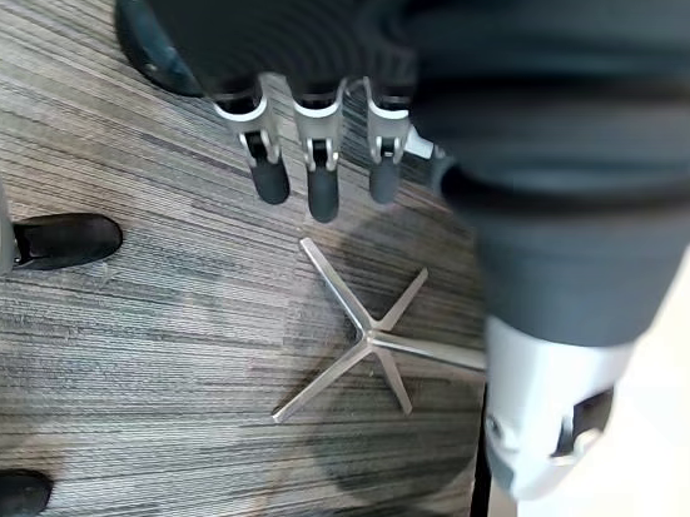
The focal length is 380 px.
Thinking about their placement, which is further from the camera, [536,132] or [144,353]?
[144,353]

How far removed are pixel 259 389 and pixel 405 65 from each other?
0.659 metres

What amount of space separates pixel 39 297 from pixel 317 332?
1.332 ft

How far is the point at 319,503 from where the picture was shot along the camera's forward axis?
698 mm

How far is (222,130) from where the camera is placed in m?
0.628

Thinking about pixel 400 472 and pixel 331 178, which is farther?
pixel 400 472

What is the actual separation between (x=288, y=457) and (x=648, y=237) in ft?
2.408

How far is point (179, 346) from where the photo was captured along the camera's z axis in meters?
0.587

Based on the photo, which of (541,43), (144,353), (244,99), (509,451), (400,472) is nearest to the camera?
(541,43)

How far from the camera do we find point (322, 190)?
0.166m

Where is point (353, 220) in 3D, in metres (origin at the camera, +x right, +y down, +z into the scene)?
(0.020, -0.076, 0.761)

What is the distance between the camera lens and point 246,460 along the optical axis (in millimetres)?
631

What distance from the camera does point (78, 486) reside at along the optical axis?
515mm

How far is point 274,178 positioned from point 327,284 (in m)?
0.545

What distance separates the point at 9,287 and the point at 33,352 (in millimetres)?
86

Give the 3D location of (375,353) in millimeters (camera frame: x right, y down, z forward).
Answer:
(62, 188, 738)

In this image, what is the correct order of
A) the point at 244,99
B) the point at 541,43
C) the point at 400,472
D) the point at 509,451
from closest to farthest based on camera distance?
the point at 541,43 → the point at 509,451 → the point at 244,99 → the point at 400,472

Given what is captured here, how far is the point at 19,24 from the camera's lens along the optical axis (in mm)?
496

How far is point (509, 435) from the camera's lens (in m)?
0.078

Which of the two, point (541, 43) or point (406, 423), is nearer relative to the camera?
point (541, 43)

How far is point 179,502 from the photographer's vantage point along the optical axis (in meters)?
0.577

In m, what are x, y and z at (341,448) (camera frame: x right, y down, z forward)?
(-0.006, 0.373, 0.725)

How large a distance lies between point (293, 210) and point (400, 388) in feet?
1.382
